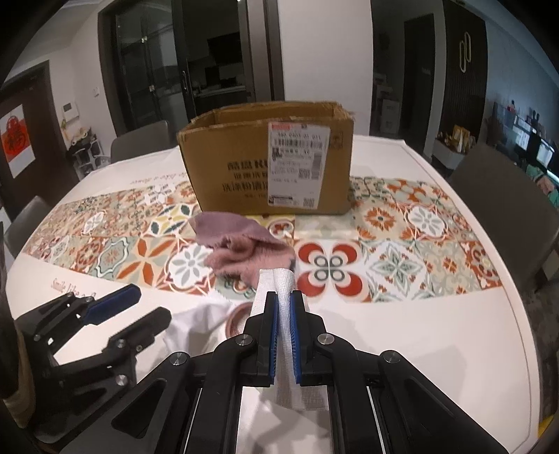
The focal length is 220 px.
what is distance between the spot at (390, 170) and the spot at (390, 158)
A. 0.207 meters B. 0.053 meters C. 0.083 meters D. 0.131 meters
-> C.
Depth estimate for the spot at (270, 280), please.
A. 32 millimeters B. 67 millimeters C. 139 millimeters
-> C.
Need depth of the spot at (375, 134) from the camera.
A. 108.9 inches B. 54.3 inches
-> A.
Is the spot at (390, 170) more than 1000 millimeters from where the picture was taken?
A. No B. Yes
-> A.
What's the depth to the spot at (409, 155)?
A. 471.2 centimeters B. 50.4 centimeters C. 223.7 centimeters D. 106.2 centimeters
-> B.
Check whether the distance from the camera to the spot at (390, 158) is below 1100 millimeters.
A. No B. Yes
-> B.
